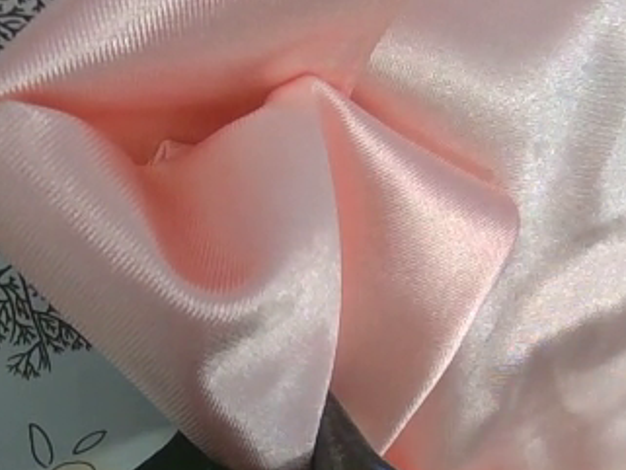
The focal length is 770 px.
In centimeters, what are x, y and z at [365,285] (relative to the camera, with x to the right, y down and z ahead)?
(1.0, 1.0, 14.5)

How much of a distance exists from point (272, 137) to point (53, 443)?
6.8 centimetres

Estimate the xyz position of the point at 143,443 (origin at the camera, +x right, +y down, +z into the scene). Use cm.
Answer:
(-3.3, 4.1, 14.5)

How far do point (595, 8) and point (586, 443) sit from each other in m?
0.14

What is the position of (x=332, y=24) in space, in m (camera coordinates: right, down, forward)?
(0.003, -0.033, 0.124)

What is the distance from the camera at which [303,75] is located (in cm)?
12.7

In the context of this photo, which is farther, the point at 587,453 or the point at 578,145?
the point at 587,453

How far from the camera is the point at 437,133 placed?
0.15 m

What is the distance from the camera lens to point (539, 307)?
0.19 metres

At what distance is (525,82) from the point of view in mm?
152

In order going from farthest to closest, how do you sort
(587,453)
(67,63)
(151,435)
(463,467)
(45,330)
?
1. (587,453)
2. (463,467)
3. (151,435)
4. (45,330)
5. (67,63)

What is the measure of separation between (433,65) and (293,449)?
0.07m

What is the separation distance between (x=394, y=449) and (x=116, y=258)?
0.11 metres

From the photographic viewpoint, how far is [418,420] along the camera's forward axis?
186 millimetres

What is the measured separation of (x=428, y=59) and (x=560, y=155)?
0.150 ft

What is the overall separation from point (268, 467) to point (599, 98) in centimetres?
10.6

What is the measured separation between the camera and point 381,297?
148 millimetres

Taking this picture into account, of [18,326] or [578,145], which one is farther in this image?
[578,145]

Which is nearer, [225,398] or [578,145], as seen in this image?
[225,398]

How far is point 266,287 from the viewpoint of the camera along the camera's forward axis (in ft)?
0.36

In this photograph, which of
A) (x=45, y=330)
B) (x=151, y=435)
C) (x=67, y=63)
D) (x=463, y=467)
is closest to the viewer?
(x=67, y=63)

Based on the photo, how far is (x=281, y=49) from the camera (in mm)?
121

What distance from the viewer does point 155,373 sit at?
107mm
